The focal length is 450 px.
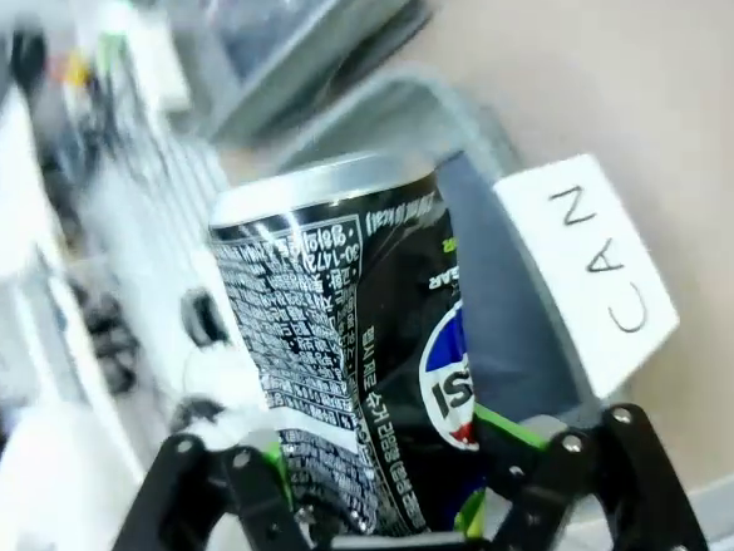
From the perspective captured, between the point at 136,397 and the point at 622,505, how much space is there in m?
0.93

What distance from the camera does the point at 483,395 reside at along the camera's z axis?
346mm

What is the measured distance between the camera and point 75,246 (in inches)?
31.20

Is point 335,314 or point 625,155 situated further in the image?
point 625,155

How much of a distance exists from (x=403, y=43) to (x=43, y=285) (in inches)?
32.73

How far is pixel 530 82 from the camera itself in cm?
30.0

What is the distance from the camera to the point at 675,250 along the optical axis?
269 mm

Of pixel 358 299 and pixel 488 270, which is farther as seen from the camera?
pixel 488 270

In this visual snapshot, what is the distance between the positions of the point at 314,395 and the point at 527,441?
0.06m

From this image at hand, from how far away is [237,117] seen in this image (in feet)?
1.10

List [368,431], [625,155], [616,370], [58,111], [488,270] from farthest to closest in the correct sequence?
[58,111] → [488,270] → [625,155] → [616,370] → [368,431]

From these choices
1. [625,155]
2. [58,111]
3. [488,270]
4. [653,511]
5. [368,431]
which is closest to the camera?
[653,511]

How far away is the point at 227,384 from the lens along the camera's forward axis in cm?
71.8

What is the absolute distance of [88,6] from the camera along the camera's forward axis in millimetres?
585

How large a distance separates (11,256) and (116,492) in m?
0.82

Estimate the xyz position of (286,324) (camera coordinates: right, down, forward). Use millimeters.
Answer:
(-19, 11, 105)

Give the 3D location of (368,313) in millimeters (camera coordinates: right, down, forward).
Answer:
(0, 8, 101)

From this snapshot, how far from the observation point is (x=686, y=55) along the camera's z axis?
0.24m

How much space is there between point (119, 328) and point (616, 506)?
90.7 cm

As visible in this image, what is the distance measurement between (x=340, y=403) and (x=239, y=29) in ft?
1.43

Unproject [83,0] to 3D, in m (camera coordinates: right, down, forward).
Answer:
(-0.489, -0.469, 0.571)

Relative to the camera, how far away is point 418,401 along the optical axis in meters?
0.11

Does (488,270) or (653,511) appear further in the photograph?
(488,270)
